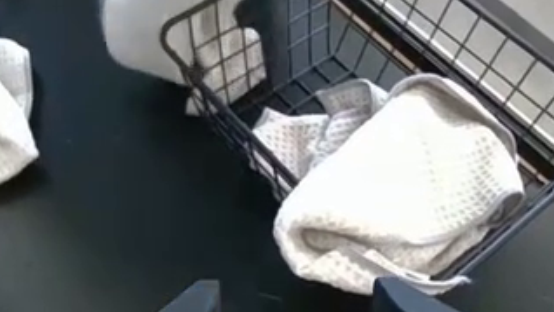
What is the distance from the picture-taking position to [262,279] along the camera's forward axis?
461mm

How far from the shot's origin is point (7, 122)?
1.602ft

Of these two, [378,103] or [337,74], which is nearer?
[378,103]

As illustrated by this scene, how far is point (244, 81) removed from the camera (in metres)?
0.559

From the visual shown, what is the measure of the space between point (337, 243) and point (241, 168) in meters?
0.208

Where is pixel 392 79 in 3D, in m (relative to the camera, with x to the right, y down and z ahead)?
(0.116, -0.076, 0.587)

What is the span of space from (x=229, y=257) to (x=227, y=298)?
0.122 feet

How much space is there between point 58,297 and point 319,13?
397mm

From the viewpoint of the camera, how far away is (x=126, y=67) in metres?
0.583

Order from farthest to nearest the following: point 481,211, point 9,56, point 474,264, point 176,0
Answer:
point 9,56 > point 176,0 > point 481,211 > point 474,264

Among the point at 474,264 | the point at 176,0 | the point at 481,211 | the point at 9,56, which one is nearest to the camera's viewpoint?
the point at 474,264

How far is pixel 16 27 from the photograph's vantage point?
60.8cm

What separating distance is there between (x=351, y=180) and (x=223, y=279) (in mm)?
166

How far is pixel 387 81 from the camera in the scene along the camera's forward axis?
0.587 meters

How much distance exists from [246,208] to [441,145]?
17.2cm

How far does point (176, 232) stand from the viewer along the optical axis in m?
0.481

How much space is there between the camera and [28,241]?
1.533ft

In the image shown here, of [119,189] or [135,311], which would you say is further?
[119,189]

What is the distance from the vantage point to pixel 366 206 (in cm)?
33.8

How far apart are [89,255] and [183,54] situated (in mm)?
185

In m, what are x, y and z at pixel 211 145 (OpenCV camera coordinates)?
(-0.062, -0.009, 0.534)

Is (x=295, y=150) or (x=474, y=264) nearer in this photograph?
(x=474, y=264)

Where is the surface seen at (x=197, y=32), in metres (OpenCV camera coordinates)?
(-0.068, -0.104, 0.493)
